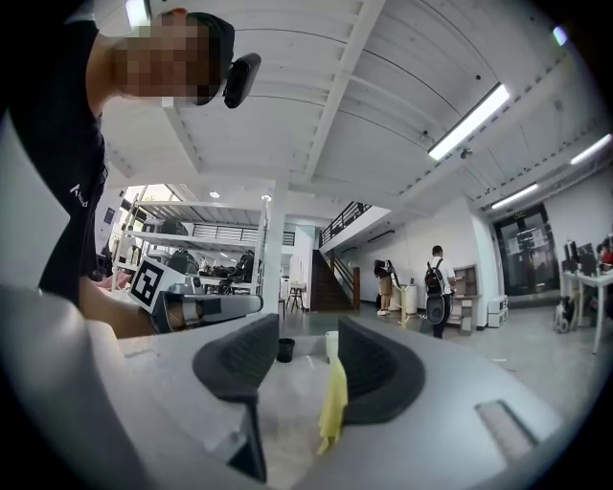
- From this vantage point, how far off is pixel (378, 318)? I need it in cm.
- 301.7 cm
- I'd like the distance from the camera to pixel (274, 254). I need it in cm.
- 203.2 cm
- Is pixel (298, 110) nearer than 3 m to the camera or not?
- yes
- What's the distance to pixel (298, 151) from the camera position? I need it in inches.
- 81.3 in
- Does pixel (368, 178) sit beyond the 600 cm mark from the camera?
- no
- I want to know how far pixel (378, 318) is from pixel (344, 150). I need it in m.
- 3.571 m
